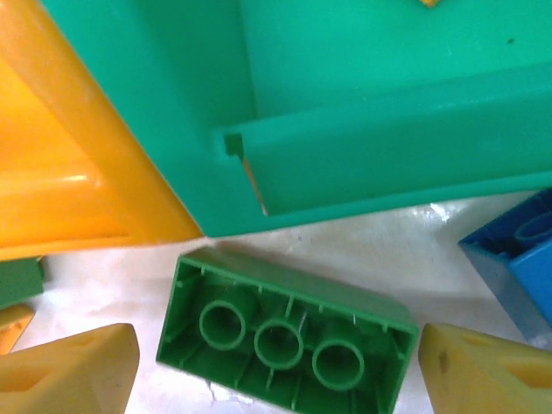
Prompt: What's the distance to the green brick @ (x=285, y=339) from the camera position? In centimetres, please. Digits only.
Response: 10.6

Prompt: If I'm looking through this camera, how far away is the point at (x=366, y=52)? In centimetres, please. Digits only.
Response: 9.9

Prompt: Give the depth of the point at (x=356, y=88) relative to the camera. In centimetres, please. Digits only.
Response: 10.0

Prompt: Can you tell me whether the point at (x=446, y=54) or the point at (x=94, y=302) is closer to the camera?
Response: point at (x=446, y=54)

